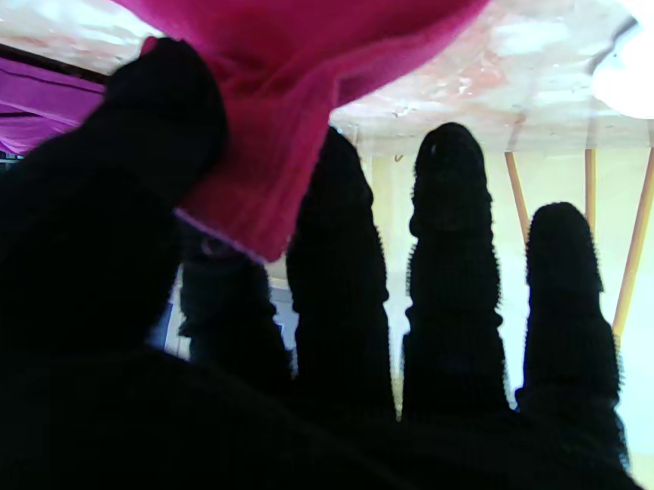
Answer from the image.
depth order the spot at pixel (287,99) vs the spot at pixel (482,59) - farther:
the spot at pixel (482,59)
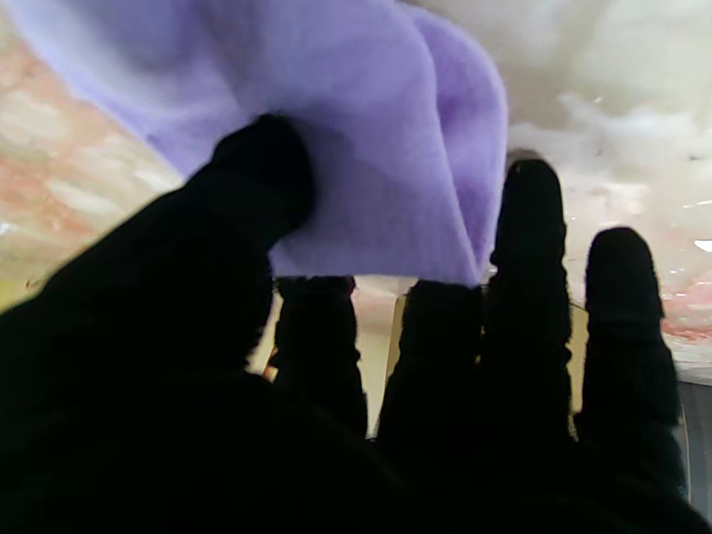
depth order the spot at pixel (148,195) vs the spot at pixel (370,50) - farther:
the spot at pixel (148,195)
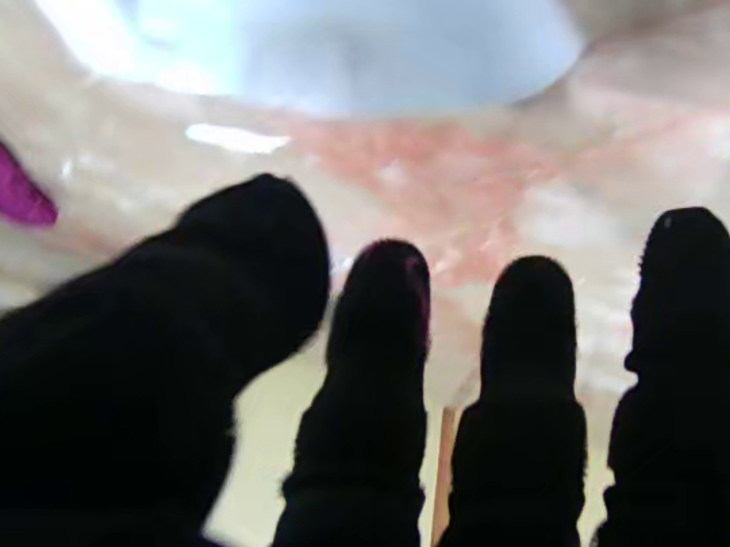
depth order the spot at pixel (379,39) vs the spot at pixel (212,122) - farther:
the spot at pixel (212,122)
